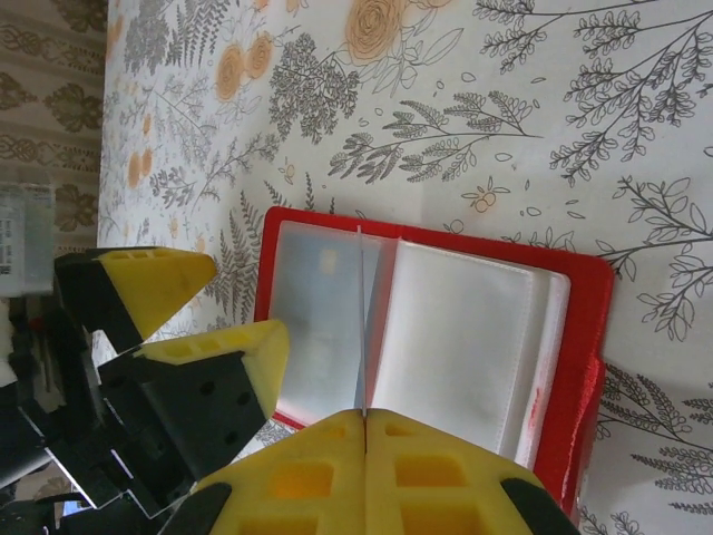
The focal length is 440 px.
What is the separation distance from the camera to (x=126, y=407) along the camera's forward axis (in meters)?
0.15

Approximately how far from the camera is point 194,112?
355 millimetres

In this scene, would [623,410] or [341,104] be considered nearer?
[623,410]

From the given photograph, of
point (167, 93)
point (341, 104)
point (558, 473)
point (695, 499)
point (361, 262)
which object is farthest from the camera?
point (167, 93)

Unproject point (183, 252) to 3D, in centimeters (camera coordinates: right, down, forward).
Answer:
(-11.0, -0.9, 26.9)

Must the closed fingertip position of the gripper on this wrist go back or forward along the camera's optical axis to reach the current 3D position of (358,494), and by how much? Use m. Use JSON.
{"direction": "back", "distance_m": 0.033}

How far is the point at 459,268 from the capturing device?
161 millimetres

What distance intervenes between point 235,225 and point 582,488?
0.805 ft

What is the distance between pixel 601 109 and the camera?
5.24 inches

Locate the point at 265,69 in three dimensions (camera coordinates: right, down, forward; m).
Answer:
(-0.060, -0.126, 0.275)

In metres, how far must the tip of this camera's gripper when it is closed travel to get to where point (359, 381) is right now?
0.11

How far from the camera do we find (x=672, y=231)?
0.12m

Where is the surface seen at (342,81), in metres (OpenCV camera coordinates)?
(-0.009, -0.095, 0.222)

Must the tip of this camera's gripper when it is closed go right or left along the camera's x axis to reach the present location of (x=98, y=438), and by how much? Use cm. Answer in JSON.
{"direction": "left", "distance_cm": 9.9}

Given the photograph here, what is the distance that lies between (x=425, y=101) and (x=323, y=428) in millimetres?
146

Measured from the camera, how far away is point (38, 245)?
15.4 centimetres

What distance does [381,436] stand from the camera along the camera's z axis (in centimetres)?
7.8

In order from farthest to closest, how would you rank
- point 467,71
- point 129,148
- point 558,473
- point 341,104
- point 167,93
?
point 129,148 > point 167,93 > point 341,104 > point 467,71 > point 558,473

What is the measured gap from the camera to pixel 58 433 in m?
0.16

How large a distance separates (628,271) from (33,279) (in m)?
0.20

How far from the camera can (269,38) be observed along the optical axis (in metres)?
0.27

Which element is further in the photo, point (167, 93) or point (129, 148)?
point (129, 148)

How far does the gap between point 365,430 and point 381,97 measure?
0.535 feet

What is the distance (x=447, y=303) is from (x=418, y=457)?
0.10 meters

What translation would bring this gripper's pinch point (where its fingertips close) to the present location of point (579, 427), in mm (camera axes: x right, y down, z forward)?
(66, 13, 39)

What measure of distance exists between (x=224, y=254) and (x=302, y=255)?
0.10 meters

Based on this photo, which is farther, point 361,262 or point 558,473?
point 361,262
